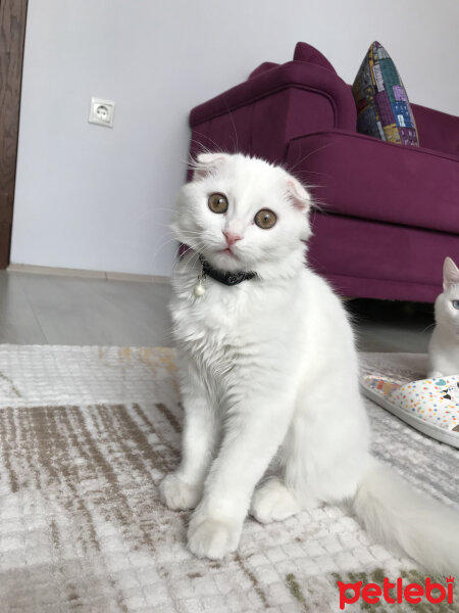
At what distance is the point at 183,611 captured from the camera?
545 millimetres

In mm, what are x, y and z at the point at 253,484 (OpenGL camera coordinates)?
(35, -259, -706)

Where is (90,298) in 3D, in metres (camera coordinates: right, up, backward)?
(-0.60, 0.03, -2.08)

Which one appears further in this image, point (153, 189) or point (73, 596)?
point (153, 189)

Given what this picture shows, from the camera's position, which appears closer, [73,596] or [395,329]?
[73,596]

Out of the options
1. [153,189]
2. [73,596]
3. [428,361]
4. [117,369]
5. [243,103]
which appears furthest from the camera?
[153,189]

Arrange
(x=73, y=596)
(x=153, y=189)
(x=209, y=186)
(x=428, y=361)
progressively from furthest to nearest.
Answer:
1. (x=153, y=189)
2. (x=428, y=361)
3. (x=209, y=186)
4. (x=73, y=596)

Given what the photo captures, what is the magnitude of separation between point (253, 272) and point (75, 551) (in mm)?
450

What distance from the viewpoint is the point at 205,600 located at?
567mm

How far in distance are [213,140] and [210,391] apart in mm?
1939

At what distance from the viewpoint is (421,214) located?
2.06 meters

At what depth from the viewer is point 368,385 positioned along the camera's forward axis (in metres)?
1.42

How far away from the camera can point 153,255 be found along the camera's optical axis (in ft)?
8.95

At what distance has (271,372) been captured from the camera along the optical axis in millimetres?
713

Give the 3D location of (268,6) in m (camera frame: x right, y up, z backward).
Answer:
(0.23, 1.73, -2.80)

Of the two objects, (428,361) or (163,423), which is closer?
(163,423)

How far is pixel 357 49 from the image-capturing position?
3.15 metres

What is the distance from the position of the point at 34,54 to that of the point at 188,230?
2098 mm

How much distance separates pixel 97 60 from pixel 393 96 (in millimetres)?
1452

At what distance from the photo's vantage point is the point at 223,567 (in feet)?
2.07

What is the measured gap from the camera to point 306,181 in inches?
73.7

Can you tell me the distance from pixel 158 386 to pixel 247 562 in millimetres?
627

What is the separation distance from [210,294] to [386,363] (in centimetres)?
122
